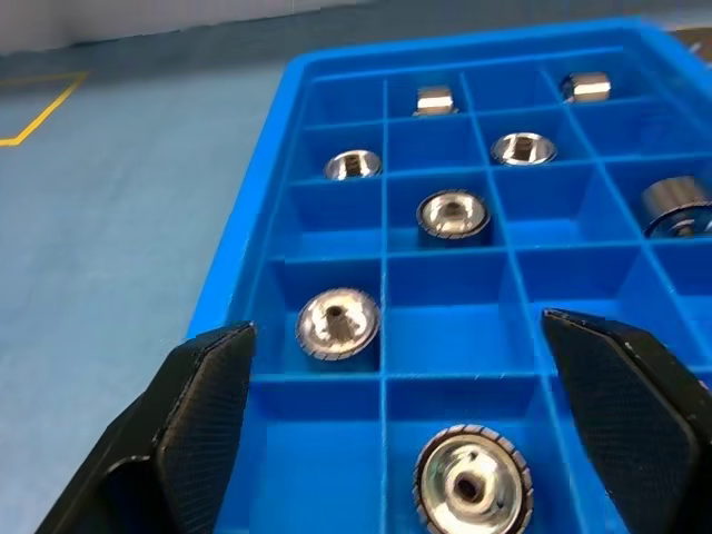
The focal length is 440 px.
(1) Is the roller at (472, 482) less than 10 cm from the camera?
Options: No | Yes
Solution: No
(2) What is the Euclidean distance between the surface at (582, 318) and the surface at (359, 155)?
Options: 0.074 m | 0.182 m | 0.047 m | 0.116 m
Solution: 0.182 m
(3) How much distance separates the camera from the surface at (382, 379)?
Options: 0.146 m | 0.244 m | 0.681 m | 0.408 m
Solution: 0.146 m
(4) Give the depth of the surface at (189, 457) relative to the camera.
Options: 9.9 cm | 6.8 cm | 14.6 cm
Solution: 6.8 cm
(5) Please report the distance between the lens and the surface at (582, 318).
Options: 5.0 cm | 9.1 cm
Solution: 9.1 cm
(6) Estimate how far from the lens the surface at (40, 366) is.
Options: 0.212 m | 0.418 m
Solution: 0.212 m
